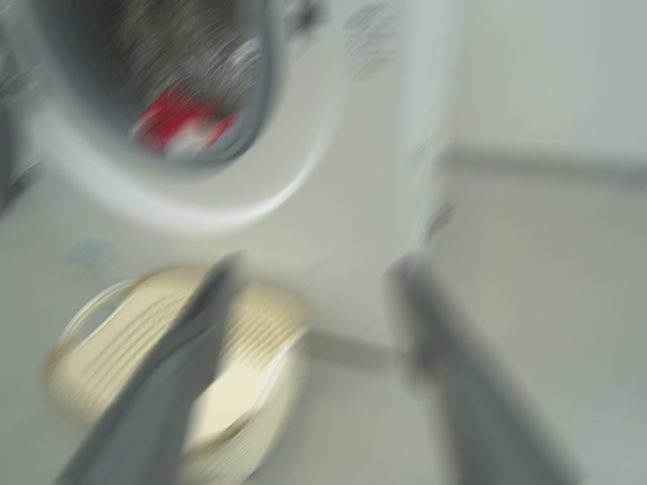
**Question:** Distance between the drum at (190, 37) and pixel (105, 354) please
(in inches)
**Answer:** 24.1 inches

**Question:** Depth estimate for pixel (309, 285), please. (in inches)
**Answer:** 21.6 inches

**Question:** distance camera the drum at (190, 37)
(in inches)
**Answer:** 30.1 inches

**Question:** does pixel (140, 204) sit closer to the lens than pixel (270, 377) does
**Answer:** no

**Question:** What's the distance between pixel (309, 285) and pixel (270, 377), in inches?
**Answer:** 6.4 inches

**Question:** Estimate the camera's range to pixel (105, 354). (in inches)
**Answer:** 21.4 inches

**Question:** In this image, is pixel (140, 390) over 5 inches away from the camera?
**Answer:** no

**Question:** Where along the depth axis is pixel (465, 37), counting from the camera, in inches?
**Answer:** 35.2 inches

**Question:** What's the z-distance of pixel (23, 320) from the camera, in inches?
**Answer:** 29.4 inches

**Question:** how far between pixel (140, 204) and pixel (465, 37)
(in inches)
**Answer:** 30.6 inches

